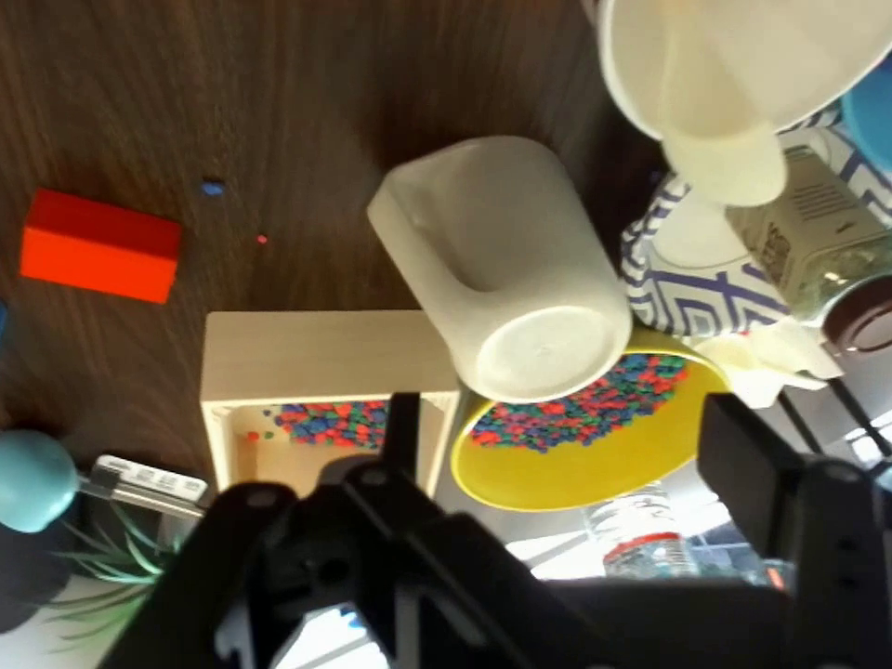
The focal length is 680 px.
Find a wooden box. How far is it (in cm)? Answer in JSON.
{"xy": [285, 356], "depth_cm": 37.3}
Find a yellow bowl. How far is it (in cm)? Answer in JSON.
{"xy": [517, 479], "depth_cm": 51.8}
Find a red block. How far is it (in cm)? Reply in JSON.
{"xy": [99, 247], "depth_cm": 30.4}
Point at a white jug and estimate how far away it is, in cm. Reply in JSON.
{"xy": [479, 221], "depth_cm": 29.2}
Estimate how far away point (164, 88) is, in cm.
28.2
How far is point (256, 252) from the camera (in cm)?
35.9
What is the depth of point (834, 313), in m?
0.311
